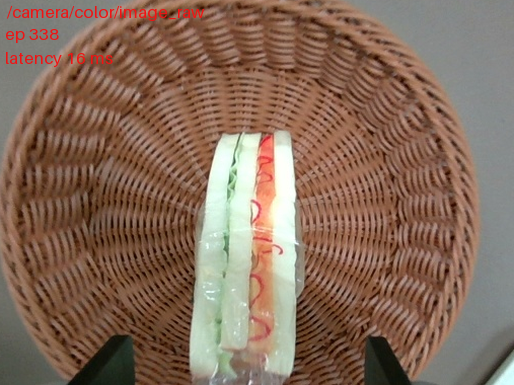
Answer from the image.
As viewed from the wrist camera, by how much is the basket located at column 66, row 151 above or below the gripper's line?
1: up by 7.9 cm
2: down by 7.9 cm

1

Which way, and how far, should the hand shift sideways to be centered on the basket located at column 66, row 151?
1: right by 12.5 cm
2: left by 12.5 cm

2

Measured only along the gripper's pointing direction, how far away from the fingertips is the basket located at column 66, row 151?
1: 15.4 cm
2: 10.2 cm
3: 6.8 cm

2

